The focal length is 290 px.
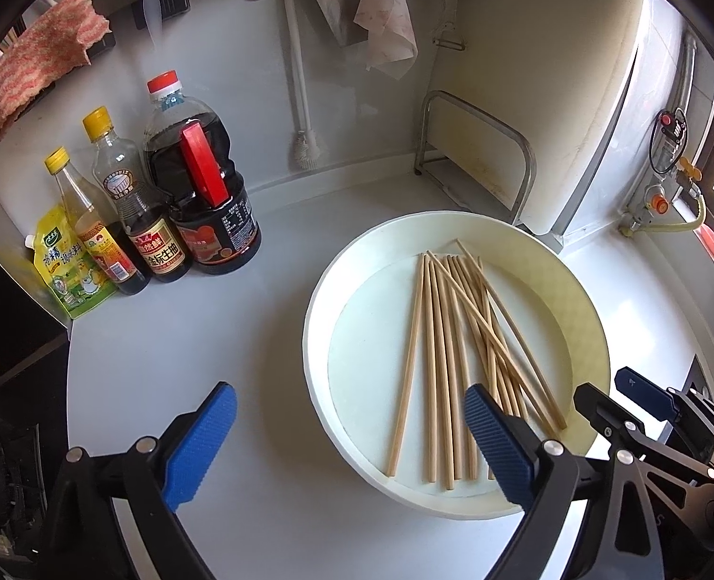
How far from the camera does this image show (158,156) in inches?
8.55

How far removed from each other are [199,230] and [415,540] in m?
0.388

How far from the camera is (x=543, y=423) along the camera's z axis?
0.218 metres

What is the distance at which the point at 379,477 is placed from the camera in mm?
176

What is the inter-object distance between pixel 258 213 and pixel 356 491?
1.292 ft

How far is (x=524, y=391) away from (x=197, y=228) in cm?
38.5

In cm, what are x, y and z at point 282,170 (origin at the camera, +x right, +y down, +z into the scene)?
(-10.9, -17.9, 40.0)

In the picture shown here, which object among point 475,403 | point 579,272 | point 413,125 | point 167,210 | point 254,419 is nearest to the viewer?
point 475,403

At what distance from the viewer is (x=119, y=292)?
35.0 centimetres

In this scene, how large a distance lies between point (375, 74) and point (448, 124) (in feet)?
0.417

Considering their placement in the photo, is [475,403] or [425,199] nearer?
[475,403]

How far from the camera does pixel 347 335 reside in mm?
279

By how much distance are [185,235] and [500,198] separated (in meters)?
0.393

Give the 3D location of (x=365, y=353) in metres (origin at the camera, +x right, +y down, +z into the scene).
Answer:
(0.008, 0.060, 0.268)

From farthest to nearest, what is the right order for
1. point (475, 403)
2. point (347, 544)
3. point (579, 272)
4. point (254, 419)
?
point (579, 272) → point (254, 419) → point (347, 544) → point (475, 403)

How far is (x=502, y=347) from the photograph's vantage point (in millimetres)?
254

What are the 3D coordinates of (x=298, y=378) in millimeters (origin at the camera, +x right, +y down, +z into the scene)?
(-59, 89, 281)

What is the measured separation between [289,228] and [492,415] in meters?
0.376

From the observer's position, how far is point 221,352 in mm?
297

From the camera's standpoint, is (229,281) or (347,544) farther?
(229,281)

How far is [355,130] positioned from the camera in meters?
0.390

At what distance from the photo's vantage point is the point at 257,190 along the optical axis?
399 mm
